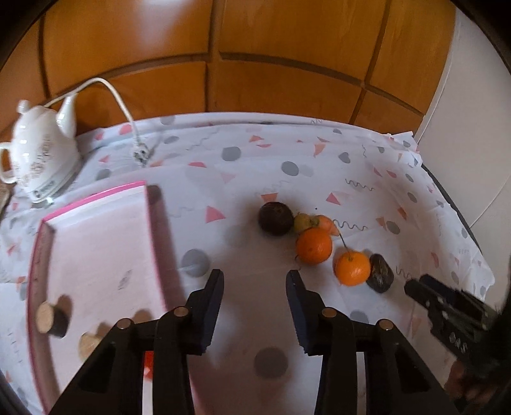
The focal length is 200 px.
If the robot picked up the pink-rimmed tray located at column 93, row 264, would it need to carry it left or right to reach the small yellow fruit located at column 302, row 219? right
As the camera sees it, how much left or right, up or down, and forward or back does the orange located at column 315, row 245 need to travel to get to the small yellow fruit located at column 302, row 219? left 0.6 cm / up 2.7 cm / forward 2.9 cm
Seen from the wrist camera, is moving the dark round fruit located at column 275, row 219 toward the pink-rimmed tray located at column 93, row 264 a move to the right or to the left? left
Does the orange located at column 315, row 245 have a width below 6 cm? yes
